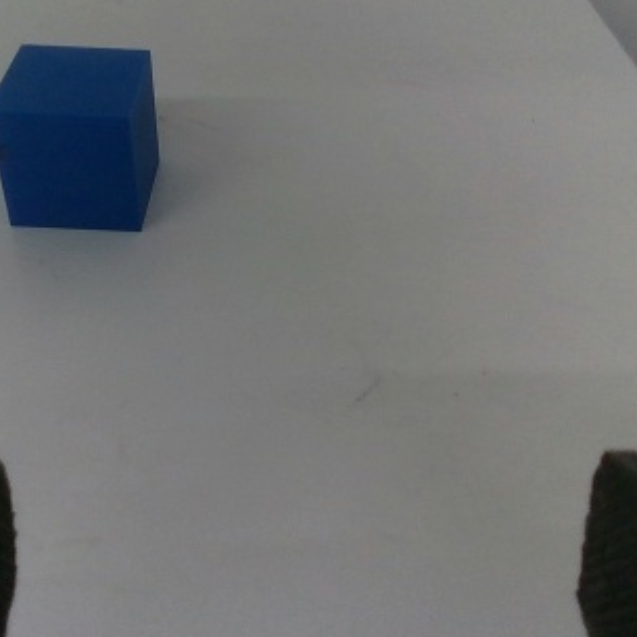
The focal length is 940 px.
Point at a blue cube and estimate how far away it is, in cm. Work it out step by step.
Position in the image: (72, 134)
Endpoints: (68, 228), (75, 49)
Size in pixels = √((75 − 68)² + (228 − 49)²) = 179 px
Real size ≈ 7.0 cm
Distance = focal length × real size / size in pixels = 940 × 7.0 / 179 = 36.8 cm
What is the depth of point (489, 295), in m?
0.337
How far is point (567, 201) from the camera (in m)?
0.381
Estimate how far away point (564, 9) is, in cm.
52.2
